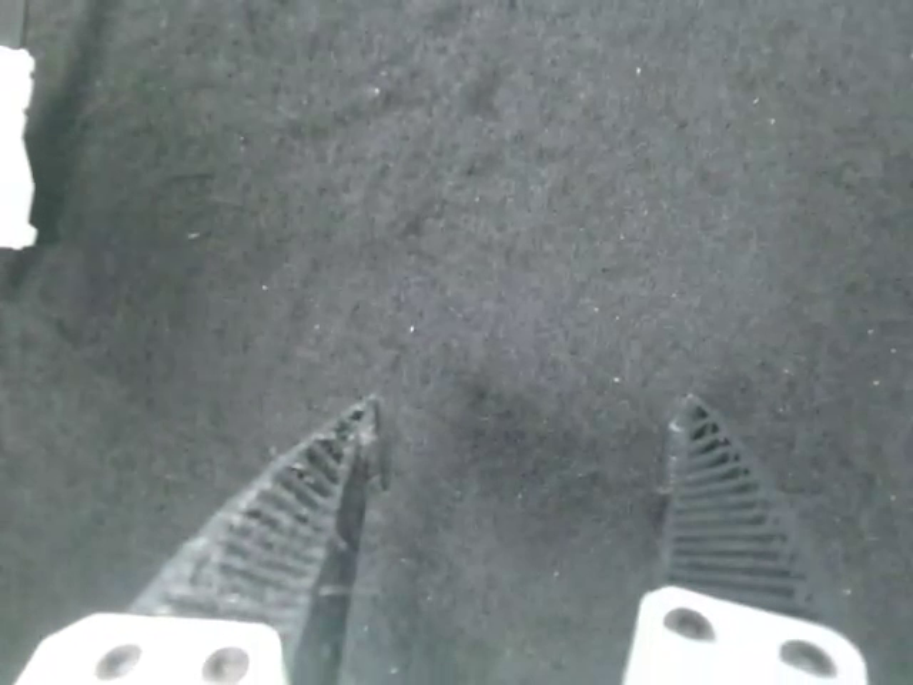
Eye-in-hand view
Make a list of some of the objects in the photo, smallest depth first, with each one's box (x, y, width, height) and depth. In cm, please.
1. white plastic object: [16, 614, 271, 71], 7.2 cm
2. white plastic object: [623, 587, 244, 98], 7.5 cm

